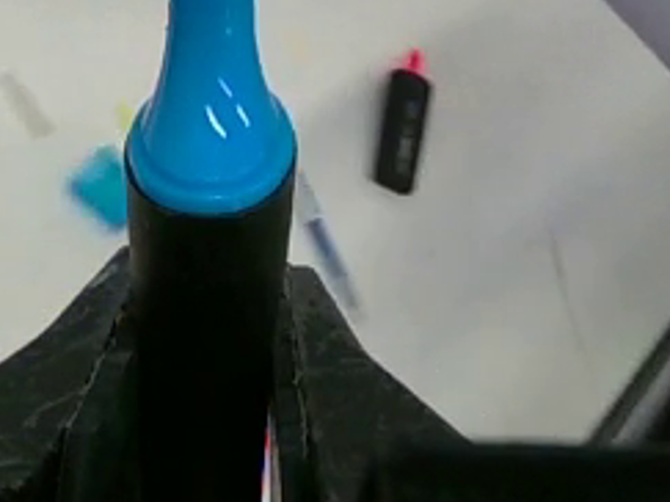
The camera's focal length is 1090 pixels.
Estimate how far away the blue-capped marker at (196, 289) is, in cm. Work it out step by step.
Physical span ≈ 1.5 cm
Opposite edges: (133, 289), (282, 289)
Apparent span = 282 - 133 = 149 px
Depth = focal length · physical span / apparent span = 1090 · 1.5 / 149 = 11.0 cm
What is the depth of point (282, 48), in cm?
59.0
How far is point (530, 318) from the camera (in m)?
0.566
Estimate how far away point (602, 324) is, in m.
0.589
